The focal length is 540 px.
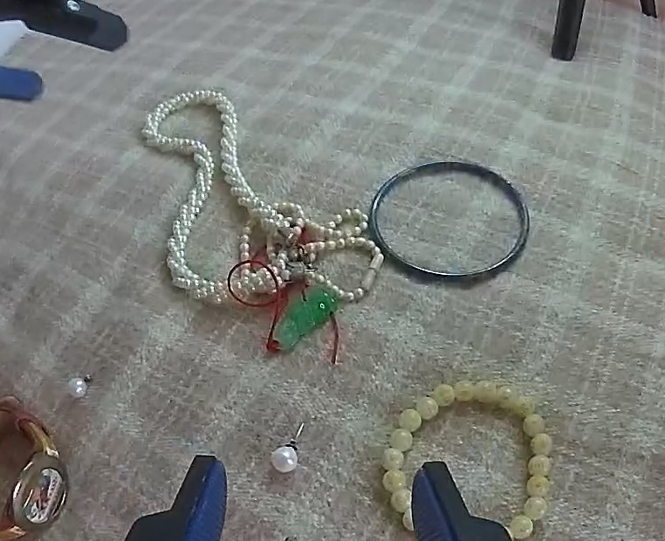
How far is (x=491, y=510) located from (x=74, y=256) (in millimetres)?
223

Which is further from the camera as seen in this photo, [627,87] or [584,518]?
[627,87]

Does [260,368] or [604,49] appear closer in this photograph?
[260,368]

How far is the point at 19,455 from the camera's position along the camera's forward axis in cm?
19.0

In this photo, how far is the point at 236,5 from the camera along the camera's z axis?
39.9 centimetres

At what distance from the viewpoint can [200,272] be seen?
234 millimetres

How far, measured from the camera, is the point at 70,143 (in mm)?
311

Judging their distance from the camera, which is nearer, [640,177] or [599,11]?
[640,177]

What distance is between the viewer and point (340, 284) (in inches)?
8.64

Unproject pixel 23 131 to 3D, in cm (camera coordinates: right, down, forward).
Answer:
(-22.1, -10.6, 33.4)

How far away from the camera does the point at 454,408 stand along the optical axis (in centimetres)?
18.1

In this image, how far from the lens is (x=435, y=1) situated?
368mm

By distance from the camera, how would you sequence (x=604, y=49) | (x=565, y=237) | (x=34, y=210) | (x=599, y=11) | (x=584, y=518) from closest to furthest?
1. (x=584, y=518)
2. (x=565, y=237)
3. (x=34, y=210)
4. (x=604, y=49)
5. (x=599, y=11)

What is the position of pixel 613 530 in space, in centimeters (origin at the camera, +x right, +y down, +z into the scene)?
(9.5, 8.3, 14.5)

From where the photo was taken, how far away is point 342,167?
0.261 meters

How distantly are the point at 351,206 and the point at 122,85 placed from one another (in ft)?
0.694

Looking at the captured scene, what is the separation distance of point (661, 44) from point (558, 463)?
1.068 feet

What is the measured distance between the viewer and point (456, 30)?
336 mm

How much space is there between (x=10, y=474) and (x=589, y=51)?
1.343 ft

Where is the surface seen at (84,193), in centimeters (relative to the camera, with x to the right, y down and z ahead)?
(-13.8, -4.6, 27.8)

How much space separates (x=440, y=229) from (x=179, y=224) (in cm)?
12.0

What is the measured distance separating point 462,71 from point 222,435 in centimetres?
24.7

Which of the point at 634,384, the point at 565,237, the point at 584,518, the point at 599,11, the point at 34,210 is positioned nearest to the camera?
the point at 584,518
